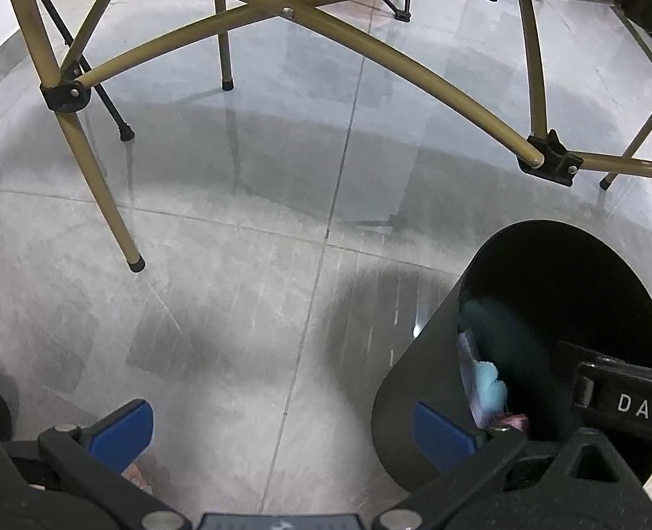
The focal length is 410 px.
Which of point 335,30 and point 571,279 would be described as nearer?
point 335,30

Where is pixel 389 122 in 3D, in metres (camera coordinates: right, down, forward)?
(0.122, -0.269, 0.732)

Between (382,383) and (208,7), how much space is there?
1065mm

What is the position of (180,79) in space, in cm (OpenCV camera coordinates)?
(-29.4, -39.8, 75.7)

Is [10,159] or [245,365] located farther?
[10,159]

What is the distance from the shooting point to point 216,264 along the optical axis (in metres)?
0.547

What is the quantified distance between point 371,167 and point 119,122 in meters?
0.448

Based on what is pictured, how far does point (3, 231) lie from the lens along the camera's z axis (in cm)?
54.0

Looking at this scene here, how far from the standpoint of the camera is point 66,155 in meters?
0.633

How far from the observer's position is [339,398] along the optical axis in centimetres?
47.3

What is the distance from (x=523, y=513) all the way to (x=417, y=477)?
1.076 ft

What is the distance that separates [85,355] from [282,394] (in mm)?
267

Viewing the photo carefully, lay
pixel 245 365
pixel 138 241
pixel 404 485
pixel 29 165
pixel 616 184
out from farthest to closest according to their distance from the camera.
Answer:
pixel 616 184 → pixel 29 165 → pixel 138 241 → pixel 245 365 → pixel 404 485

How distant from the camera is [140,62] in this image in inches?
9.92

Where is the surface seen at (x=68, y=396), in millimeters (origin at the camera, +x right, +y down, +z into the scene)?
(-331, 165, 428)

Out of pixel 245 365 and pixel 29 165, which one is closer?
pixel 245 365

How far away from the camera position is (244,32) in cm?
87.2

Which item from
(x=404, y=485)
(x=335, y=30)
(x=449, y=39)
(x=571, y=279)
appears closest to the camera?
(x=335, y=30)

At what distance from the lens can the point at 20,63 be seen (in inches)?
32.11

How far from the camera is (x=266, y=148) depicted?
2.183 ft

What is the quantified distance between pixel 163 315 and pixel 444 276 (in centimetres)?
39.5

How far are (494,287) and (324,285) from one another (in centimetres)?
24.4

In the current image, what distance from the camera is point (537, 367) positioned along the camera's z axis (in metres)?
0.412
